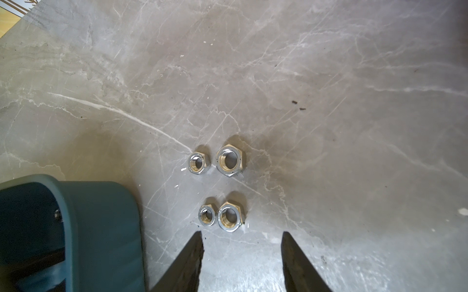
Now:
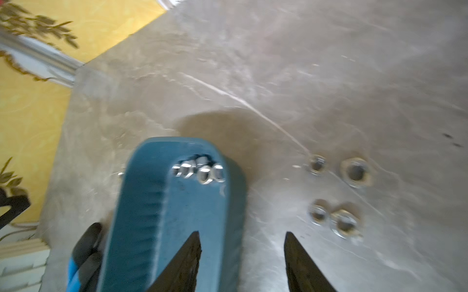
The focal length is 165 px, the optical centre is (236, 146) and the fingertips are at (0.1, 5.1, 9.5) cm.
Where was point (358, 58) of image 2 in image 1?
[216, 41]
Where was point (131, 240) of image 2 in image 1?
out of view
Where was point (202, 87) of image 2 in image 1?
[76, 105]
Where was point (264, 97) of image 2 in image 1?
[141, 102]
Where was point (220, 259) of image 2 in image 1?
out of view
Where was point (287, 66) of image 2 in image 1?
[157, 62]
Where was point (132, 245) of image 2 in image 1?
out of view
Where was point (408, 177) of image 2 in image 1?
[273, 150]
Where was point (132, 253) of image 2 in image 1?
out of view
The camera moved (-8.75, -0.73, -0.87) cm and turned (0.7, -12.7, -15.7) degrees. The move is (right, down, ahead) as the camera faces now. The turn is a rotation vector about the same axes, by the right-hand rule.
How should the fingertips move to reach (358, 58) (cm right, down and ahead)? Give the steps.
Same point in image 1: (216, 41)
Lens distortion: small
Corrected for the turn = (216, 41) rotated by (-0.7, 12.7, 15.7) degrees = (282, 46)
Disparity in x = 282 - 358 = -76 px
Pixels from centre = 282 - 236 = 46 px
Depth = (focal length * move right - pixels from centre * move ahead) / disparity = (165 * (-8.75) - 46 * (-0.87)) / (-76) = (-1443.75 - (-40.02)) / (-76) = -1403.73 / (-76) = 18.5 cm
Right of the camera ≈ 13.7 cm
Down from the camera ≈ -9.2 cm
From the fingertips = (right, down, depth) - fingertips = (13.7, -9.2, 18.5) - (0.1, 5.1, 9.5) = (13.6, -14.3, 9.0) cm
Would closing now pinch that exact spot? no
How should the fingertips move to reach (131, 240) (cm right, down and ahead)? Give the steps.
Same point in image 1: out of view, so can't triangulate
Estimated depth ≈ 22.7 cm
Right of the camera ≈ -14.6 cm
Down from the camera ≈ 12.1 cm
From the fingertips = (right, down, depth) - fingertips = (-14.6, 12.1, 22.7) - (0.1, 5.1, 9.5) = (-14.7, 7.0, 13.2) cm
Would closing now pinch that exact spot? no
